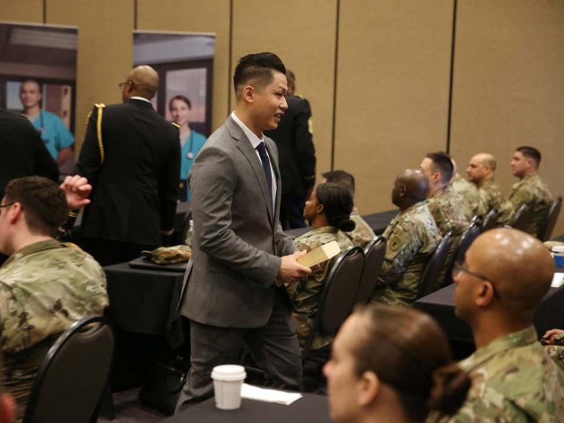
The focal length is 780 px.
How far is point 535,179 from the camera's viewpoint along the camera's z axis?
7513mm

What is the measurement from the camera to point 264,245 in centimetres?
279

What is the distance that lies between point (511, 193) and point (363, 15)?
254cm

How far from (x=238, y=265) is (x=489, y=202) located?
5062mm

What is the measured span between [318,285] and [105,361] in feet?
5.31

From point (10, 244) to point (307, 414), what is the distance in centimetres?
111

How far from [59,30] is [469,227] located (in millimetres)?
5455

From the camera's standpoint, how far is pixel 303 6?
28.7ft

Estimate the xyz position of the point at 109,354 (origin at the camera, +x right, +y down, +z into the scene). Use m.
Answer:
(-0.48, 0.40, 2.19)

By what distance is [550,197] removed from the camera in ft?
24.2

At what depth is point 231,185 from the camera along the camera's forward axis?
2638mm

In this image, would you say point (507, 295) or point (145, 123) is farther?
point (145, 123)

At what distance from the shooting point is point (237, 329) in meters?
2.74

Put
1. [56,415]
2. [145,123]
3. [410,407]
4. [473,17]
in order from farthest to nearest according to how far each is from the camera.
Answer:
[473,17]
[145,123]
[56,415]
[410,407]

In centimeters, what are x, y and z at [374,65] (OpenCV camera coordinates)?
(102, -160, 858)

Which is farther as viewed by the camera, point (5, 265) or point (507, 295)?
point (5, 265)

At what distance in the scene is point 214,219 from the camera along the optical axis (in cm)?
258

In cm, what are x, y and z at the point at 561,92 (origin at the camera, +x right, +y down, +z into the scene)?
(287, -122, 807)

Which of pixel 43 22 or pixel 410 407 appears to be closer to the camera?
pixel 410 407

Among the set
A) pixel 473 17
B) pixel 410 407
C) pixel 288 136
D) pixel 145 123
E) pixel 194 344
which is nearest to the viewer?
pixel 410 407

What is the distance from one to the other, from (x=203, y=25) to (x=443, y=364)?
8220 mm

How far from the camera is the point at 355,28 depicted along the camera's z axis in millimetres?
8602

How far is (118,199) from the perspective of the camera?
4258 mm
